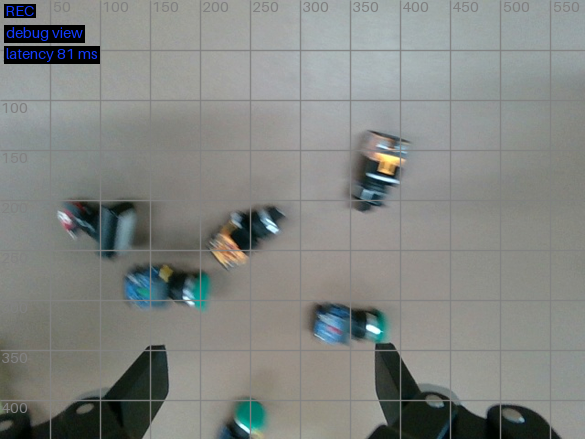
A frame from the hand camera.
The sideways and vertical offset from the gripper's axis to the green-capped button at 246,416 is 4 centimeters to the left and 20 centimeters down.
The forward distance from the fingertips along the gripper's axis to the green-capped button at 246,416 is 23 centimeters.
